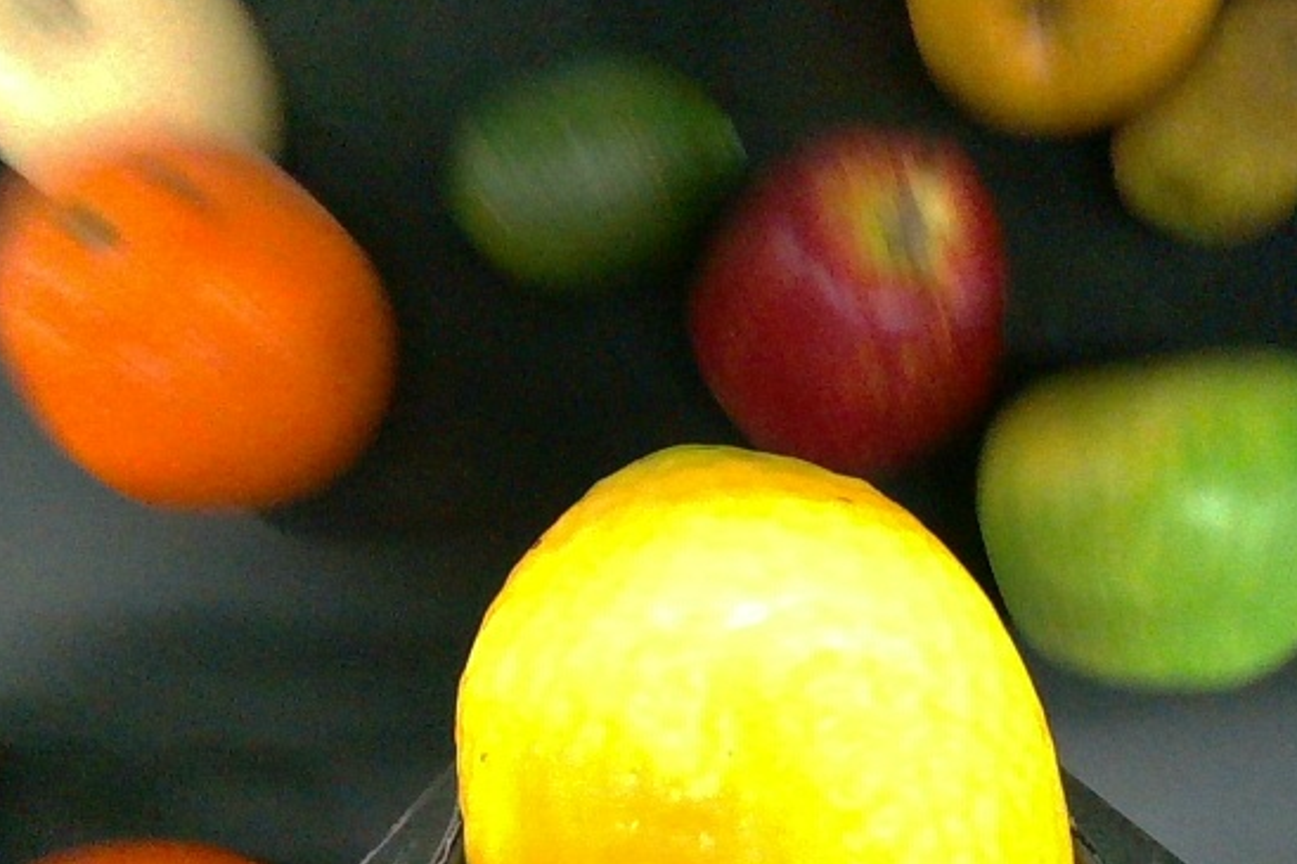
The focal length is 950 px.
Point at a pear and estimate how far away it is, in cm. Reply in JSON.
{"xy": [1269, 112], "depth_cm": 26.1}
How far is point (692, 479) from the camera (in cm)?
8.5
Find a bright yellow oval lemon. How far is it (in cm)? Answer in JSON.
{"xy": [763, 806], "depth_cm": 6.9}
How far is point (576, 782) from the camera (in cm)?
7.3
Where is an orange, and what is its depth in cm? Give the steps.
Location: (190, 325)
Opposite edges: (16, 385), (368, 259)
Size in pixels = sqrt((368 - 16)**2 + (385 - 259)**2) = 374 px
True size ~ 9.1 cm
Depth = focal length * true size / size in pixels = 950 * 9.1 / 374 = 23.1 cm
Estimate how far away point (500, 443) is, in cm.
29.3
